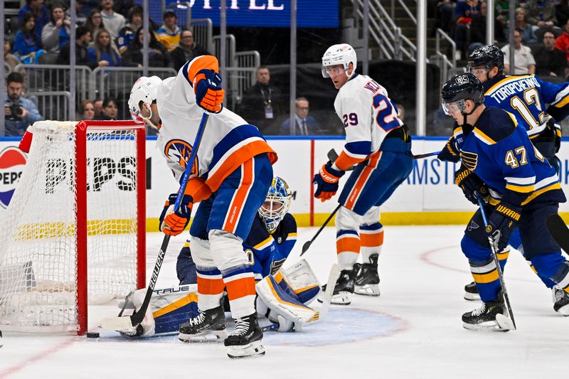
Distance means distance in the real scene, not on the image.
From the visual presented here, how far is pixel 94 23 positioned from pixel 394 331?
8.35 m

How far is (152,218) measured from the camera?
14.3 metres

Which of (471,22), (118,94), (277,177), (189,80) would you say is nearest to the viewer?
(189,80)

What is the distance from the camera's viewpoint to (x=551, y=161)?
345 inches

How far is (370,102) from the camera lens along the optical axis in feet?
29.1

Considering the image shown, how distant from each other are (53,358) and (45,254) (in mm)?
1456

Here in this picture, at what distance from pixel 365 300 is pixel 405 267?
2.21 meters

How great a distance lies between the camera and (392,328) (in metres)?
7.49

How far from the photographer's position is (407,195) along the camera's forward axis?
15.5m

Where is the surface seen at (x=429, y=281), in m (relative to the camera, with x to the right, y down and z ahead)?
(0.80, 0.51, 9.98)

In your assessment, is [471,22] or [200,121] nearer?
[200,121]

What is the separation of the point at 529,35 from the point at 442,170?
8.82 feet

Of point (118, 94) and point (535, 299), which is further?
point (118, 94)

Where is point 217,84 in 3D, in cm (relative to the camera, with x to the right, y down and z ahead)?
(-22, -35, 612)

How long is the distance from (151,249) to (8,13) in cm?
347

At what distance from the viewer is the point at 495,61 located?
8.58 meters

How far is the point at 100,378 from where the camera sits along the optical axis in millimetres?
5742

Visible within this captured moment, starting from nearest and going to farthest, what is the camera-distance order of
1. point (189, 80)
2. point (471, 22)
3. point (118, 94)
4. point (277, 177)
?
point (189, 80)
point (277, 177)
point (118, 94)
point (471, 22)

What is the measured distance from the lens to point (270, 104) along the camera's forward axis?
15.8m

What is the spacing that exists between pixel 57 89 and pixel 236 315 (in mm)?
8445

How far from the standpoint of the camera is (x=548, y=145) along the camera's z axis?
28.5 ft

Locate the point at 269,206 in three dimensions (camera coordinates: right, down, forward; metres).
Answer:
(-0.06, 0.07, 7.57)
